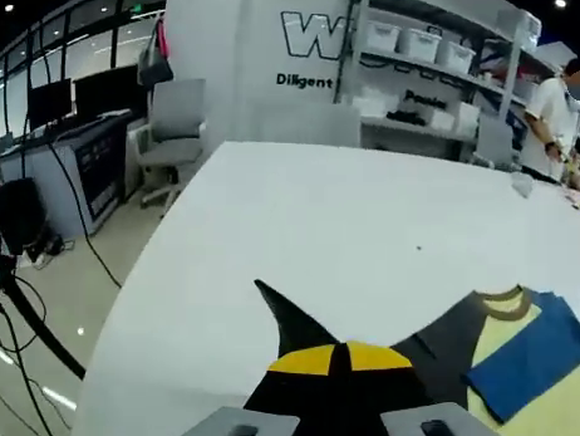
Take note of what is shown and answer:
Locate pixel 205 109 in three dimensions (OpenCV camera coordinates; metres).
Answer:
(-0.779, -0.946, 2.155)

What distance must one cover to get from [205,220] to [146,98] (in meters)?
2.147

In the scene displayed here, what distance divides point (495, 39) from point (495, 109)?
0.962 meters

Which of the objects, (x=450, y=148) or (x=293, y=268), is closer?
(x=293, y=268)

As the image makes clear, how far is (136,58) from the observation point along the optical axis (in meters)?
2.309

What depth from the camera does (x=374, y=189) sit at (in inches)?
25.44

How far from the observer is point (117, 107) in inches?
85.08

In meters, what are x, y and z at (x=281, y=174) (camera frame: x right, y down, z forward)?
(-0.023, -0.115, 0.695)

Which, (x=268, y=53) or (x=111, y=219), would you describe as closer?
(x=111, y=219)

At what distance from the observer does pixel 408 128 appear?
1.938m

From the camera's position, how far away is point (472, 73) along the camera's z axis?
84.37 inches

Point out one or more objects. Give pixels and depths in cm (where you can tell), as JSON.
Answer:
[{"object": "garment", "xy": [564, 420]}, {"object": "office chair", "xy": [172, 131], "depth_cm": 195.3}]

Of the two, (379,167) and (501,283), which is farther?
(379,167)

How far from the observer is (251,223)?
490 millimetres

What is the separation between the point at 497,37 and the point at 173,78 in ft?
9.804

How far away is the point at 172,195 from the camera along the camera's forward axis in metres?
1.928

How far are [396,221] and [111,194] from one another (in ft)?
7.087

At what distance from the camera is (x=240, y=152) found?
836 mm
